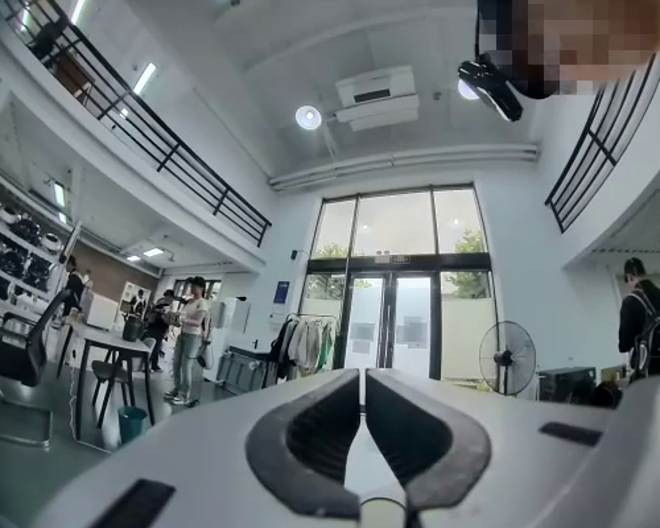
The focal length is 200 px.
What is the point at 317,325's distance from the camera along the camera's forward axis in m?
3.201

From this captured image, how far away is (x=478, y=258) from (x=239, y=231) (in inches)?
185.69

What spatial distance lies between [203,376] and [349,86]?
19.999ft

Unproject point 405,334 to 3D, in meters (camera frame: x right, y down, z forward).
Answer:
(1.204, 1.150, 2.940)

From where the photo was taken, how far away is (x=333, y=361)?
3.215 m

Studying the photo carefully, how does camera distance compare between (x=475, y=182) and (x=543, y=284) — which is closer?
(x=543, y=284)

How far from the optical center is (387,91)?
96.75 inches

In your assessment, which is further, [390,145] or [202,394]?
[390,145]

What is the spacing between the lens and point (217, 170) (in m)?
3.608

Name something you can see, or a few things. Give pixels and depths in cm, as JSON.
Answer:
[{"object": "standing fan", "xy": [510, 358], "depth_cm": 144.8}]

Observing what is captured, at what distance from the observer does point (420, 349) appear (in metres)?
2.756

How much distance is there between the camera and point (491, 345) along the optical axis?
2.099 m

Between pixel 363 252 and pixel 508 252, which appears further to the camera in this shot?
pixel 363 252

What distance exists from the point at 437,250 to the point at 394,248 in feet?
2.660

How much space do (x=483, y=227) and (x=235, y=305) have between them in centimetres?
500.5

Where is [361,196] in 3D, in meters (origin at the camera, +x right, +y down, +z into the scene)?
(0.699, -1.595, 4.460)

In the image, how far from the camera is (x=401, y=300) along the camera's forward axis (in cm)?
318.9

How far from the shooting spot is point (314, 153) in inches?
200.47
